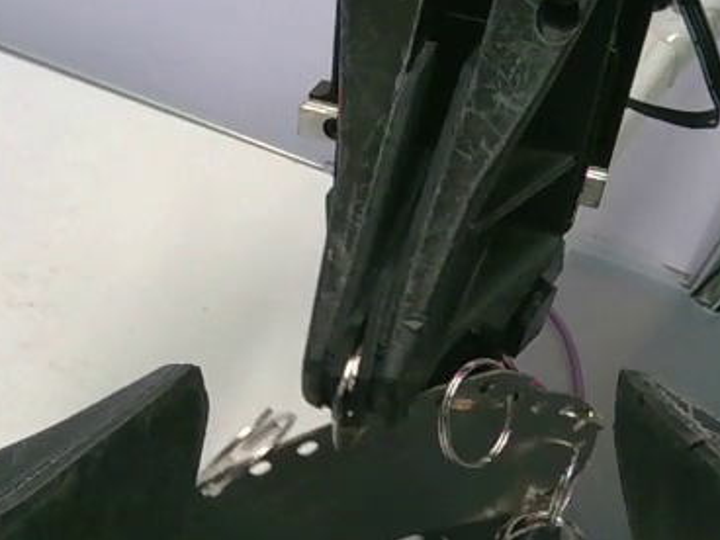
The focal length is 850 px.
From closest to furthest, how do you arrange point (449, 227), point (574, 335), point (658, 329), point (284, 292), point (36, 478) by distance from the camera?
point (36, 478) → point (449, 227) → point (284, 292) → point (574, 335) → point (658, 329)

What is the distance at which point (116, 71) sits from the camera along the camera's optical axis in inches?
32.07

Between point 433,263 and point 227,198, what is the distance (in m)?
0.55

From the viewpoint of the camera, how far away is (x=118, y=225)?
611 mm

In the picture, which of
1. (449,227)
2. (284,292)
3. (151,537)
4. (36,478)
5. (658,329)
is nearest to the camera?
(36,478)

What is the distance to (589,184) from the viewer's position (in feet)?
0.67

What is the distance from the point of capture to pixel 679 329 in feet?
2.41

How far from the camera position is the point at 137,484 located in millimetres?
120

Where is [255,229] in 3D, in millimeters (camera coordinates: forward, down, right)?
(656, -30, -78)

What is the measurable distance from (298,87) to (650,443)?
0.70 m

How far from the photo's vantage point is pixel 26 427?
456mm

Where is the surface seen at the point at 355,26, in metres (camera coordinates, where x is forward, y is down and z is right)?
(0.160, -0.045, -0.001)

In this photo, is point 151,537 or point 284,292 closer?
point 151,537

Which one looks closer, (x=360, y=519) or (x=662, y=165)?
(x=360, y=519)

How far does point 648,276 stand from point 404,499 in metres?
0.69

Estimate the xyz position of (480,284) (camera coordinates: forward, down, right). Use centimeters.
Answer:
(17.8, 0.3, 2.6)

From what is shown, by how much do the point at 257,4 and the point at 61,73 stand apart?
17.8cm

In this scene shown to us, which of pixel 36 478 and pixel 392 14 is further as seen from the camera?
pixel 392 14

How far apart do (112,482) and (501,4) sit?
0.344 feet

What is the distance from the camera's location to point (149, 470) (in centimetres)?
12.4

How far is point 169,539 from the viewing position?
0.13 m

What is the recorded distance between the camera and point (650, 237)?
0.80 m

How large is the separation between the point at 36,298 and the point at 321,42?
358mm
